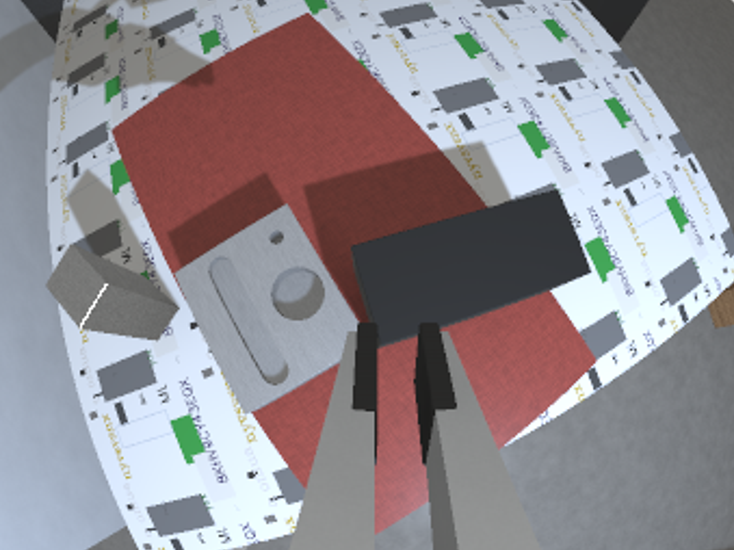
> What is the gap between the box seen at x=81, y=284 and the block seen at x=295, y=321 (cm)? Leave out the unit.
3.0
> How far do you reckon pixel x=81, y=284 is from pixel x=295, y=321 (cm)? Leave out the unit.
18.2
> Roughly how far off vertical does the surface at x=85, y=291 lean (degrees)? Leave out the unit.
89
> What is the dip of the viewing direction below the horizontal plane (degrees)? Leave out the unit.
78
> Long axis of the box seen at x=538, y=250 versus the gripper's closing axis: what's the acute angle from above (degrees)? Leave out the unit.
17
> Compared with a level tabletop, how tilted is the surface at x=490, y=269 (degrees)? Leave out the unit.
0
